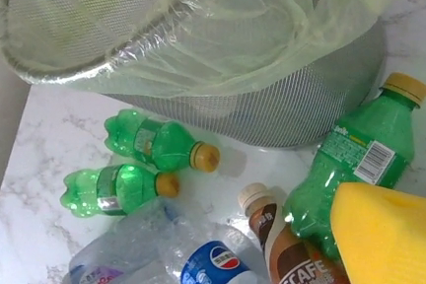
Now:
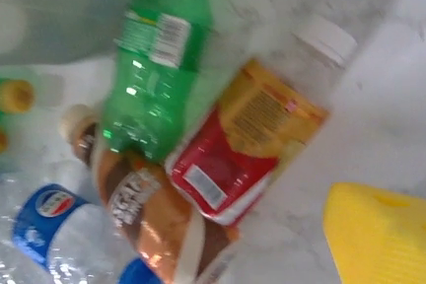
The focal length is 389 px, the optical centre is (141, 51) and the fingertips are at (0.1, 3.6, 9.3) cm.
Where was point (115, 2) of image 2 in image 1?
[326, 115]
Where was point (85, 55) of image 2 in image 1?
[276, 146]
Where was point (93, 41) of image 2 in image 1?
[290, 138]
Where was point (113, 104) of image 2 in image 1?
[305, 195]
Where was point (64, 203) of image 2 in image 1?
[231, 261]
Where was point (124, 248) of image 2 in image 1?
out of view
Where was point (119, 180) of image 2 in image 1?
[297, 263]
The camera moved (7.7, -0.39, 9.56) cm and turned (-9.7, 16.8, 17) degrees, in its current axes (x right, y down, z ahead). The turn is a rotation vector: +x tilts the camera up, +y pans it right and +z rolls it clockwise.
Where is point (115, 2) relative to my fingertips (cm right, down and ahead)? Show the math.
Same point in image 1: (326, 115)
Lens distortion: small
Without the rotation = (326, 115) rotated by (9.7, -16.8, -17) degrees = (201, 11)
Disparity in x = 201 - 115 = 86 px
Pixels from centre = 201 - 141 = 60 px
Depth = (focal length * move right - pixels from centre * move ahead) / disparity = (389 * 7.7 - 60 * 9.56) / 86 = (2995.3 - 573.6) / 86 = 2421.7 / 86 = 28.2 cm
Right of the camera = (x - centre x) * depth / focal length = (115 - 141) * 28.2 / 389 = -1.9 cm
Down from the camera = (y - centre y) * depth / focal length = (2 - 51) * 28.2 / 389 = -3.6 cm
From the fingertips = (right, down, depth) - fingertips = (-1.9, -3.6, 28.2) - (0.1, 3.6, 9.3) = (-2.0, -7.2, 18.9) cm
Between the fingers? no
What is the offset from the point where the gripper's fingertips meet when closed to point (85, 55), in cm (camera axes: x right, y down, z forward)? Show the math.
Same point in image 1: (276, 146)
Lens distortion: small
Without the rotation = (276, 146) rotated by (9.7, -16.8, -17) degrees = (167, 51)
Disparity in x = 167 - 85 = 82 px
Pixels from centre = 167 - 141 = 26 px
Depth = (focal length * move right - pixels from centre * move ahead) / disparity = (389 * 7.7 - 26 * 9.56) / 82 = (2995.3 - 248.56) / 82 = 2746.74 / 82 = 33.5 cm
Right of the camera = (x - centre x) * depth / focal length = (85 - 141) * 33.5 / 389 = -4.8 cm
Down from the camera = (y - centre y) * depth / focal length = (55 - 51) * 33.5 / 389 = 0.3 cm
From the fingertips = (right, down, depth) - fingertips = (-4.8, 0.3, 33.5) - (0.1, 3.6, 9.3) = (-4.9, -3.3, 24.2) cm
Between the fingers? no
